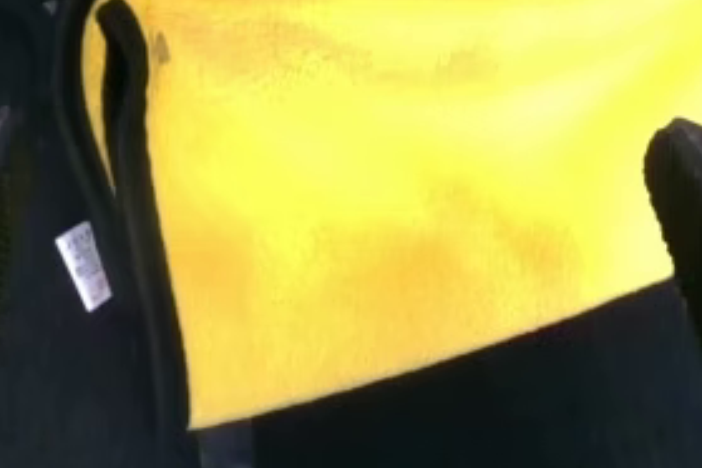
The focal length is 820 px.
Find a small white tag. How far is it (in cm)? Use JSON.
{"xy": [76, 245], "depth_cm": 24.3}
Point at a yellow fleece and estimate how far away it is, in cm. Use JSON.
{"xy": [429, 56], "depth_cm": 22.7}
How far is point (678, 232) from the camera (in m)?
0.119
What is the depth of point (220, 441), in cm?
24.7
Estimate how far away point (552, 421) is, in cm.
26.2
